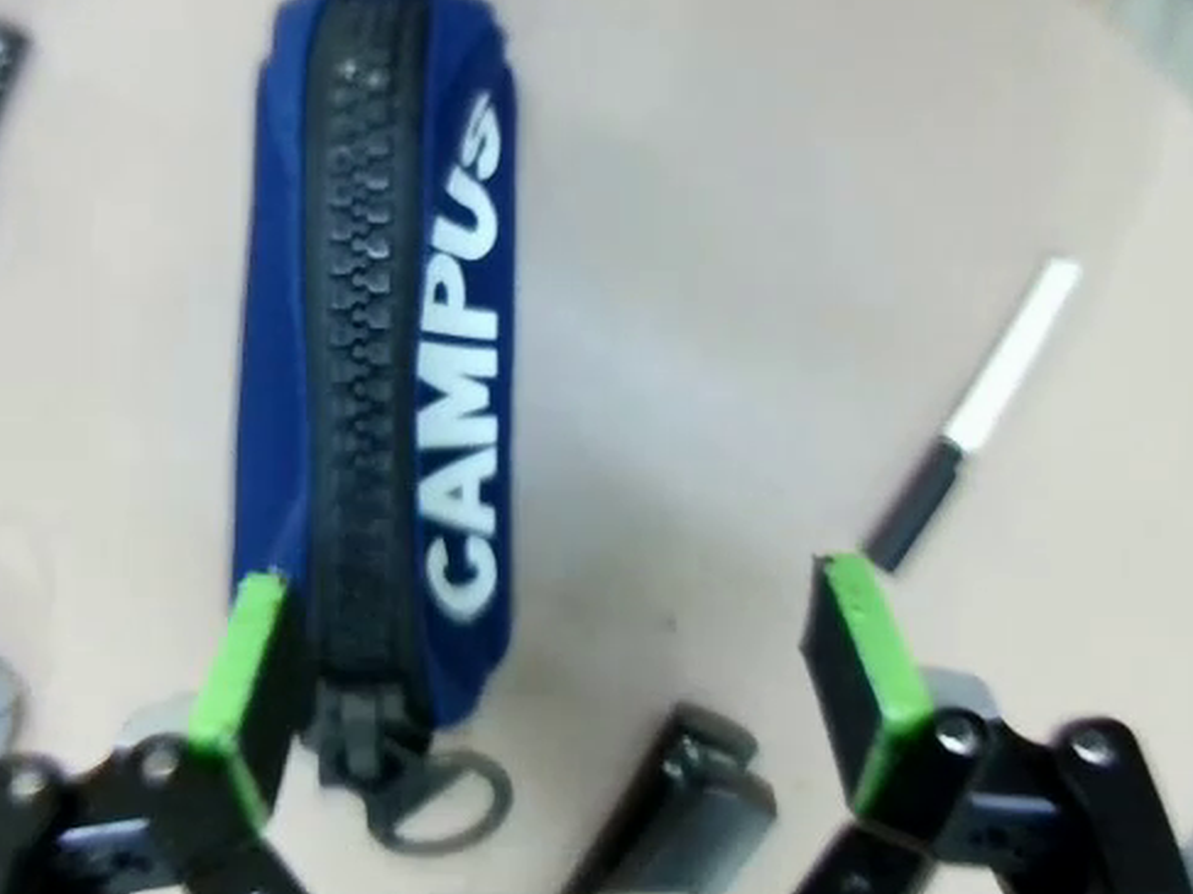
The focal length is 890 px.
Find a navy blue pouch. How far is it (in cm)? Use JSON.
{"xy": [380, 268], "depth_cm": 19.2}
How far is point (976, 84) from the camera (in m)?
0.297
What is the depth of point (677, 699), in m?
0.279
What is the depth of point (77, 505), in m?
0.273
